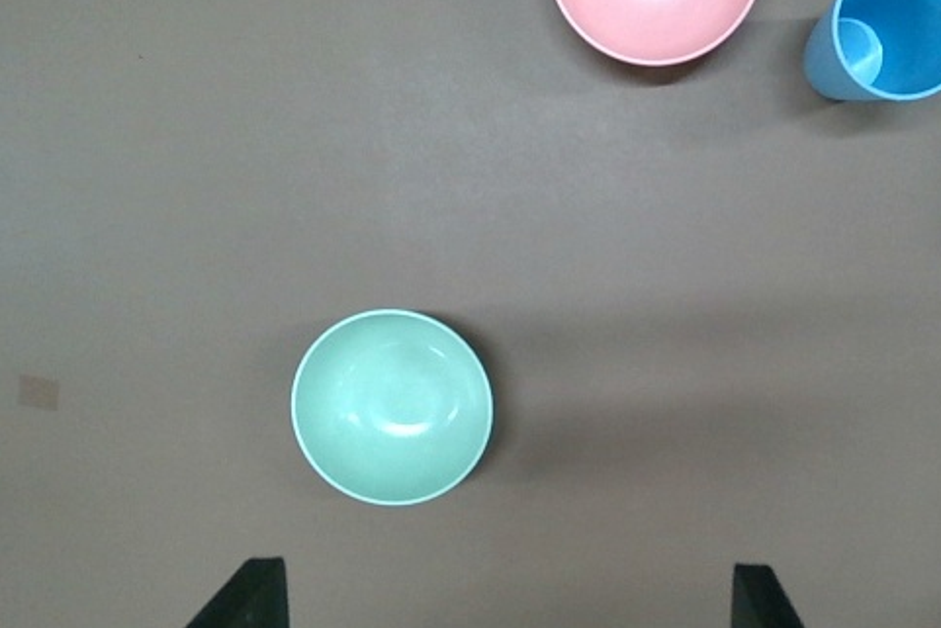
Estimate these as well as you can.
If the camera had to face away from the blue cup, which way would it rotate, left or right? left
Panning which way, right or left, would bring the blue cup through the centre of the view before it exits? right
